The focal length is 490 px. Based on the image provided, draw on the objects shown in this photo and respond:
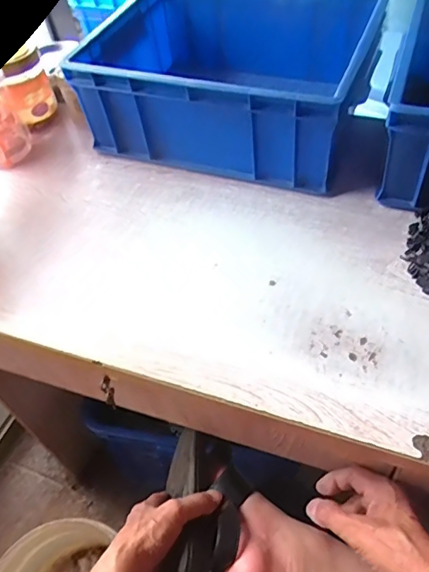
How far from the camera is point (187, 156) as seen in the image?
62.5 cm

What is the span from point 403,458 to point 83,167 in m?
0.523

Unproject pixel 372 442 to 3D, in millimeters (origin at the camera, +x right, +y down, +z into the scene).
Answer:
(127, 126, 388)

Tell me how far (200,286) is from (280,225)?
0.398 feet

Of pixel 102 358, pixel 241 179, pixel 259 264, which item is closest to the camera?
pixel 102 358

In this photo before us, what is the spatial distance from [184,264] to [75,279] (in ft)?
0.399

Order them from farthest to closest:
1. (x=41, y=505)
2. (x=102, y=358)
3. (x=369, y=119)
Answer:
(x=41, y=505) → (x=369, y=119) → (x=102, y=358)

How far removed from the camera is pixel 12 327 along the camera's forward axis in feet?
1.644

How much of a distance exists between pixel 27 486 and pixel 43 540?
365 mm

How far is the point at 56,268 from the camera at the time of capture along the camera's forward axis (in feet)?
1.810

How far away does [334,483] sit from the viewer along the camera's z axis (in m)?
0.485

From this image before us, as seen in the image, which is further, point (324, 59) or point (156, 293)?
point (324, 59)

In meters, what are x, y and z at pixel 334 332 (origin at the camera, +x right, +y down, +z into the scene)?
(0.114, 0.044, 0.457)

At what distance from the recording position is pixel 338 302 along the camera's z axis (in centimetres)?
47.9

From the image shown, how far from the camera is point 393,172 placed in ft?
1.722

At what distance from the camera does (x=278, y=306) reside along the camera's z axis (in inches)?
19.09

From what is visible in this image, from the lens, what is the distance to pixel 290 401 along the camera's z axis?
418mm

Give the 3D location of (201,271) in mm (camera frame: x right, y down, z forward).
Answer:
(-14, -16, 530)

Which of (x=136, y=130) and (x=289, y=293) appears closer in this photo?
(x=289, y=293)

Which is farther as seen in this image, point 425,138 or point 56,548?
point 56,548

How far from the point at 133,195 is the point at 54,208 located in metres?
0.101

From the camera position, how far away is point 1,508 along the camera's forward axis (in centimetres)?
114.9

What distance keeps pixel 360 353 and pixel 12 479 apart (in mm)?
1045
